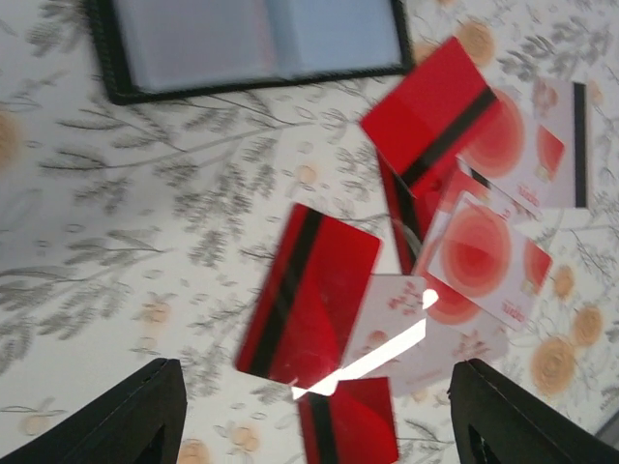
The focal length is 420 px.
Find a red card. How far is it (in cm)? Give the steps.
Location: (314, 287)
Edges: (281, 382), (338, 221)
Apparent span = sqrt((338 - 281)^2 + (382 - 221)^2) = 171 px
Actual span: about 8.5 cm
Distance = focal length * actual span / apparent span = 420 * 8.5 / 171 = 20.9 cm
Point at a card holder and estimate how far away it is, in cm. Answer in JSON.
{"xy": [181, 48], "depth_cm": 17.6}
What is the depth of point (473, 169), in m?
0.25
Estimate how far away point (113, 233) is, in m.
0.18
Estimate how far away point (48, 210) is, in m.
0.17
